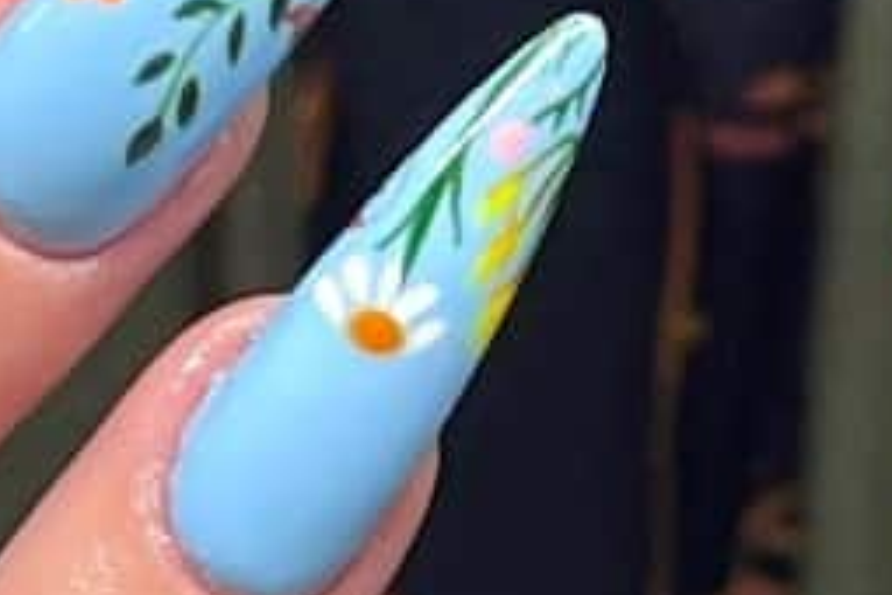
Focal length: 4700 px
Please estimate the real-world length of the light blue nail near x=379, y=337, taking its longest visible dimension. Report lengths in centimeters. Answer: 2.9 cm end to end.
I'd like the distance from the camera to the light blue nail near x=379, y=337. Report lengths in centimeters. Answer: It's 20.2 cm away.
